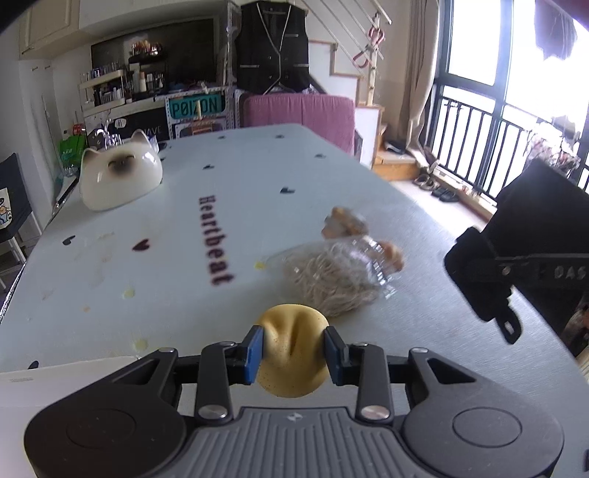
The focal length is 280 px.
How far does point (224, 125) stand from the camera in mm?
1564

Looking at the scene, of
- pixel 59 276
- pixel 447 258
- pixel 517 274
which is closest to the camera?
pixel 517 274

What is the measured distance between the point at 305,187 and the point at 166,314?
0.33 metres

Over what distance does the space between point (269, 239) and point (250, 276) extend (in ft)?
0.24

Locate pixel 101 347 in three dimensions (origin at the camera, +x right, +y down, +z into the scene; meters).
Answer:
(-0.190, 0.078, 0.215)

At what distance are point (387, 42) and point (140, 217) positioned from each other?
274.1cm

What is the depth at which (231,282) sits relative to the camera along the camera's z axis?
11.48 inches

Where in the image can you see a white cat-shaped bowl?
(120, 178)

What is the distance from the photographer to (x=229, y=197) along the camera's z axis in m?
0.44

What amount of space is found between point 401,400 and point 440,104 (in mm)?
2900

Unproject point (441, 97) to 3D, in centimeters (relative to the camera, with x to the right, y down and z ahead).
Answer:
(145.3, -167.8, 201.0)

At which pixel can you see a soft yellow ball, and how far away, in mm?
(293,351), 136 mm

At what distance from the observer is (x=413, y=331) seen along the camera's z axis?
244mm

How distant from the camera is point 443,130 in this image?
7.136ft

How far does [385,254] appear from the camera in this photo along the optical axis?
276 mm

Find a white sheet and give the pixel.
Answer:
(55, 379)

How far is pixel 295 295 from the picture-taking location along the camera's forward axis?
27.7 centimetres

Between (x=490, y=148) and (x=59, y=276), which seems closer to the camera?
(x=59, y=276)

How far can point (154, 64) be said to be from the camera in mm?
1316

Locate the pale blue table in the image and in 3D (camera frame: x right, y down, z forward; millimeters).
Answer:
[258, 177], at (-67, -175, 504)

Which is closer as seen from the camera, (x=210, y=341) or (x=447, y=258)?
(x=447, y=258)
